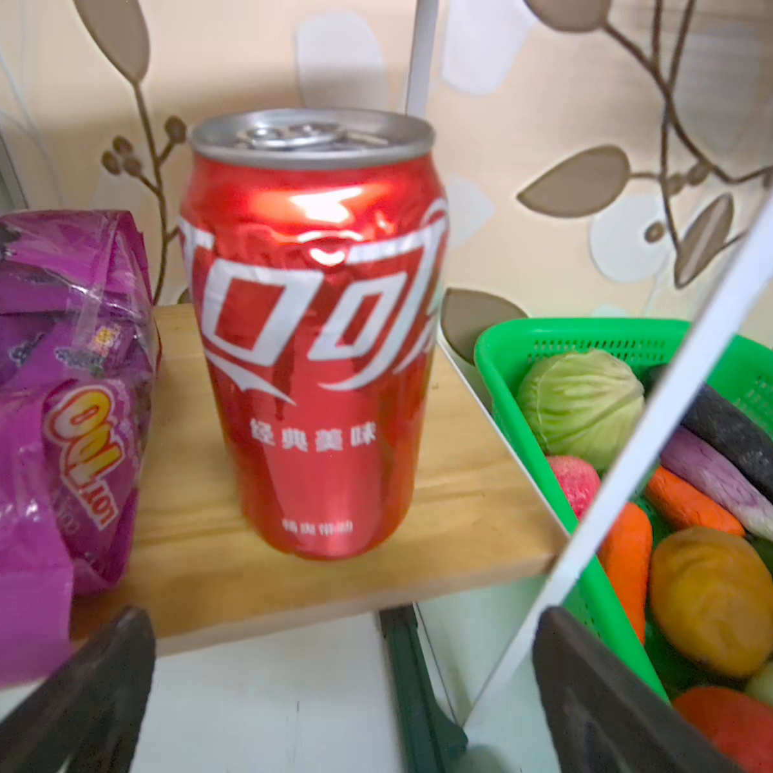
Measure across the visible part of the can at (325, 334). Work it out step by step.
Actual span: about 5.6 cm
Edges: (200, 334), (433, 334)
Span in the image = 433 - 200 = 233 px
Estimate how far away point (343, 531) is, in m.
0.129
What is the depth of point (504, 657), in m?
0.190
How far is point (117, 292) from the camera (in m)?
0.174
